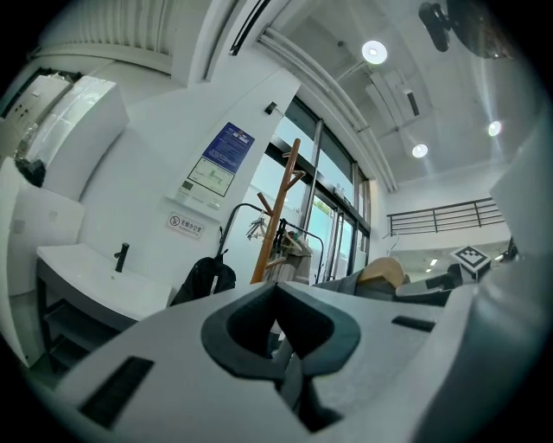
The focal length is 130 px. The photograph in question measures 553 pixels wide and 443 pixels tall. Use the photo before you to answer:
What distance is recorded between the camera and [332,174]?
256.7 centimetres

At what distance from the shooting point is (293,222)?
1.761m

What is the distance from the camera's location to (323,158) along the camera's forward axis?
8.045 feet

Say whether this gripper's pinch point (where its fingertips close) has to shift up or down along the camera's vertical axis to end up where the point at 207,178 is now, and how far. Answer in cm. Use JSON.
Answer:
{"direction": "up", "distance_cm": 34.1}

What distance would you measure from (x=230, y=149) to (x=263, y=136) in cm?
42.0

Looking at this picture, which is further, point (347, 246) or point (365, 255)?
point (365, 255)

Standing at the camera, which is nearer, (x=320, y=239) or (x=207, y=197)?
(x=207, y=197)

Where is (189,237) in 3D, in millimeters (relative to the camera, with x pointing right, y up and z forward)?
(-574, -128, 774)

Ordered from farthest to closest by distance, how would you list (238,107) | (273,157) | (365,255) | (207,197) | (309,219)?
1. (365,255)
2. (309,219)
3. (273,157)
4. (238,107)
5. (207,197)

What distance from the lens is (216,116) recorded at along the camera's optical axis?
92.7 centimetres

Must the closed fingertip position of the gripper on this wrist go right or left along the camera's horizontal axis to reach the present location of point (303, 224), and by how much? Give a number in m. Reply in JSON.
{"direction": "right", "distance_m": 0.383}

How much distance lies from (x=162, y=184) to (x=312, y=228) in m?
1.867

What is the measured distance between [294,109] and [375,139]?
2.564 meters

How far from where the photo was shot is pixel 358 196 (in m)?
3.084

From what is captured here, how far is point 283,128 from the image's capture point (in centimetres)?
190.6

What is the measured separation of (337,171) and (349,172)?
0.911 m

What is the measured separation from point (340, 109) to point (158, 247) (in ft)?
13.916

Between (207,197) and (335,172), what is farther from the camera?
(335,172)

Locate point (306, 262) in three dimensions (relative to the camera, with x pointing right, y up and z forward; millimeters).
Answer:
(244, -348, 976)

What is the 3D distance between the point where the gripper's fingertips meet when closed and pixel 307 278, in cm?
91.9

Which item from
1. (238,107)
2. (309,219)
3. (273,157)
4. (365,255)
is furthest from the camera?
(365,255)

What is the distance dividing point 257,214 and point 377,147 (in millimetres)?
4245

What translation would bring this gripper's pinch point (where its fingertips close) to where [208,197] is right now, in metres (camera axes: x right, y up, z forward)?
(-0.476, 0.200, 0.736)

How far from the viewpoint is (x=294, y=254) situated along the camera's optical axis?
3.388 feet

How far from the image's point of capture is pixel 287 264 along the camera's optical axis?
1049 millimetres

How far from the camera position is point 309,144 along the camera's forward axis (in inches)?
89.91

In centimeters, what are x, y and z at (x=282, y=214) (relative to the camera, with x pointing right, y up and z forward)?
(10.0, 5.7, 168.1)
